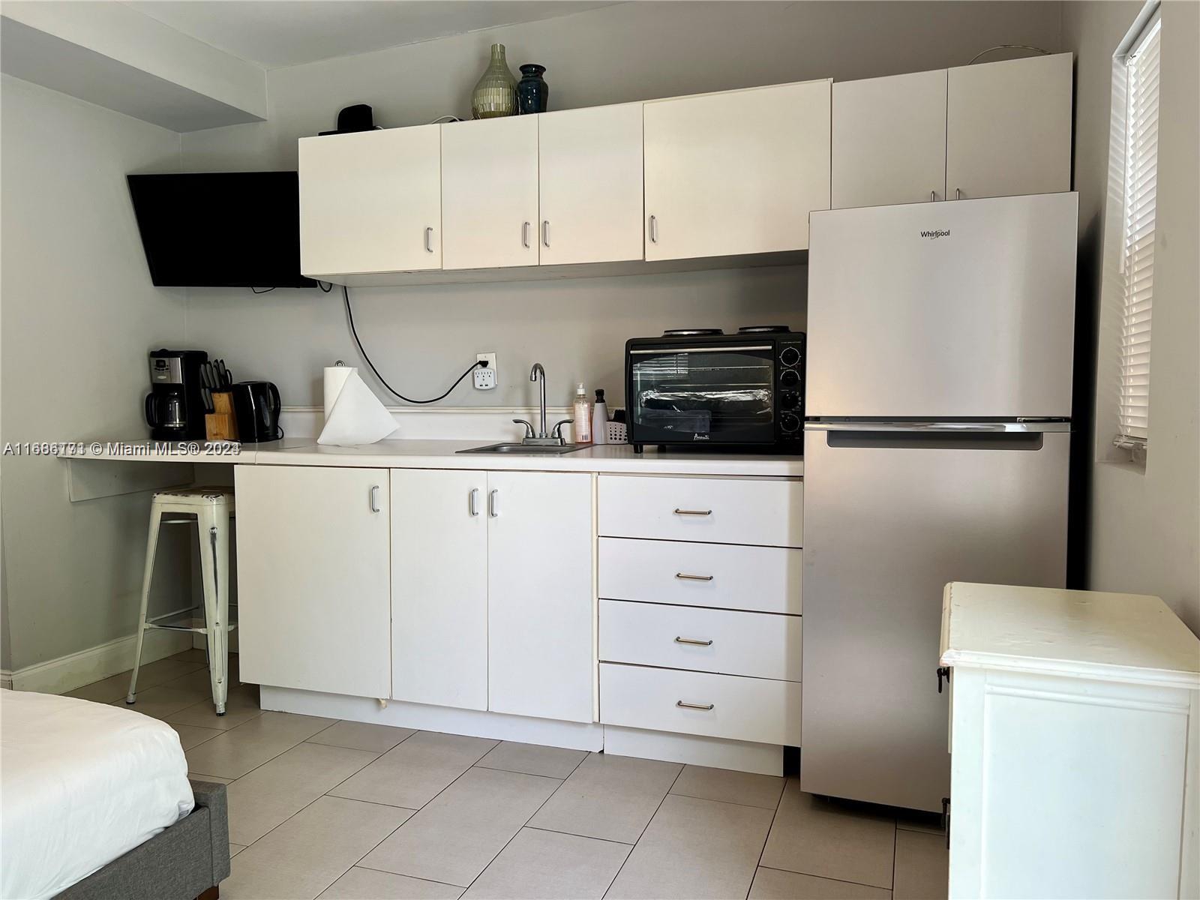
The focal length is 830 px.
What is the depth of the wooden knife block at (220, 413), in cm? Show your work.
Opposite edges: (220, 391), (222, 440)
Physical size ≈ 20.4 cm
Apparent size = √((222 − 220)² + (440 − 391)²) = 49 px
Distance from the camera = focal length × physical size / apparent size = 830 × 20.4 / 49 = 345.6 cm
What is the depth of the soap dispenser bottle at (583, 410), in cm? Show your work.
Opposite edges: (580, 383), (582, 444)
Physical size ≈ 22.2 cm
Apparent size = √((582 − 580)² + (444 − 383)²) = 61 px
Distance from the camera = focal length × physical size / apparent size = 830 × 22.2 / 61 = 302.1 cm
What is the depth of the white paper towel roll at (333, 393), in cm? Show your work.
Opposite edges: (357, 369), (324, 420)
Physical size ≈ 23.7 cm
Apparent size = √((357 − 324)² + (420 − 369)²) = 61 px
Distance from the camera = focal length × physical size / apparent size = 830 × 23.7 / 61 = 322.5 cm
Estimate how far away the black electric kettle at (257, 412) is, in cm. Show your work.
Opposite edges: (257, 381), (257, 442)
Physical size ≈ 25.5 cm
Apparent size = 442 − 381 = 61 px
Distance from the camera = focal length × physical size / apparent size = 830 × 25.5 / 61 = 347.0 cm
